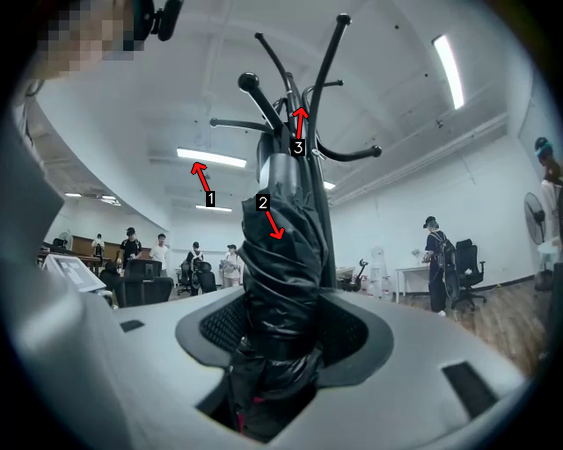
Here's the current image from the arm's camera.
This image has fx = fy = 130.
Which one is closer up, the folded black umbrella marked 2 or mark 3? the folded black umbrella marked 2
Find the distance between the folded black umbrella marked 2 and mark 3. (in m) about 0.3 metres
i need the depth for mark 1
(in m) about 3.1 metres
